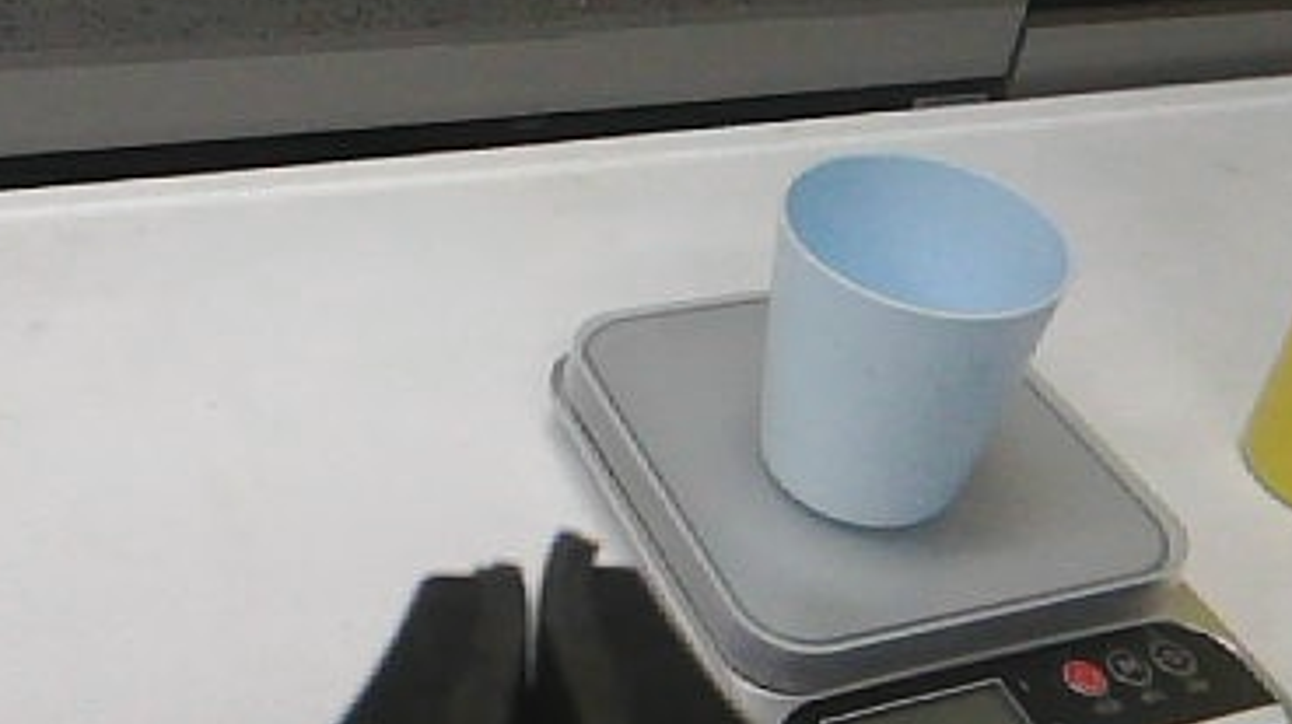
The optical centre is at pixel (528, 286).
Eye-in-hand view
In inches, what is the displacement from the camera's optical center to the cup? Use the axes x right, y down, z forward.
(4.3, -0.1, 18.8)

